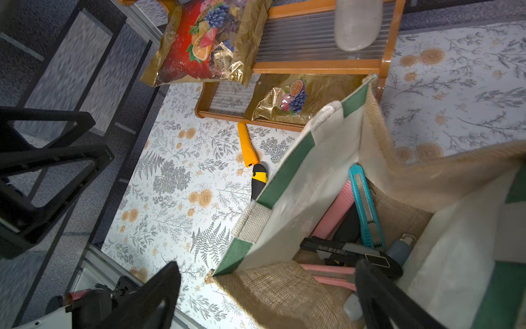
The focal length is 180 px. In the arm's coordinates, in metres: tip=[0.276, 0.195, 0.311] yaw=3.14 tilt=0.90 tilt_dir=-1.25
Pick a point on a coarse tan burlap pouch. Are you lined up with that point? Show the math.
Coarse tan burlap pouch: at (258, 273)
Where the gripper would land if lowered straight down: (323, 252)
Offset right in the image ≈ -0.063 m
Offset up in the image ≈ -0.019 m
Image right, in the arm's axes = (cos(yaw), sin(yaw)) = (cos(3.14), sin(3.14)) = (-1.000, 0.002)
Image up, in the arm's axes = (-sin(yaw), cos(yaw)) = (-0.002, -1.000)
Move = offset right · image right + offset up · image up = -0.063 · (-1.000, 0.002) + (-0.019) · (-0.002, -1.000) = (0.063, 0.019) m
Target = tip + move = (0.276, 0.195) + (0.063, 0.019) = (0.339, 0.214) m
Length of the move = √(0.063² + 0.019²) = 0.066 m
Lined up (within 0.02 m)? 0.066 ≥ 0.02, so no
